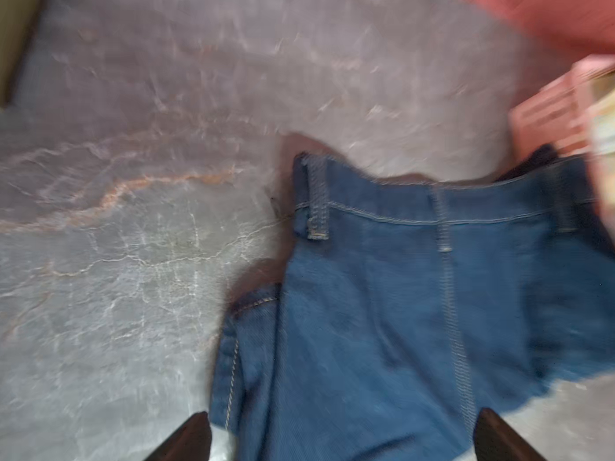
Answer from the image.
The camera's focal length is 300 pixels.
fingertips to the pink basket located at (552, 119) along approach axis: 0.297 meters
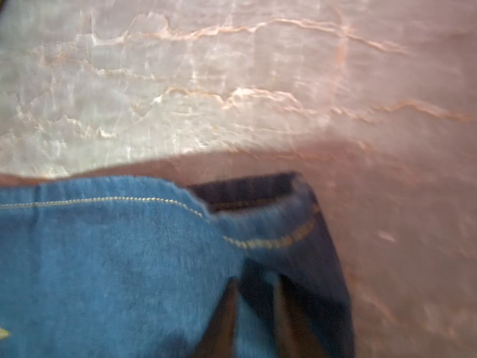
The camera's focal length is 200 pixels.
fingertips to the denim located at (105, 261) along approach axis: 0.021 meters
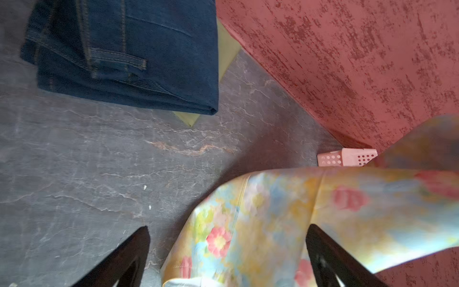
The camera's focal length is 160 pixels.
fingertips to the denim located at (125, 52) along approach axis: 0.173 meters
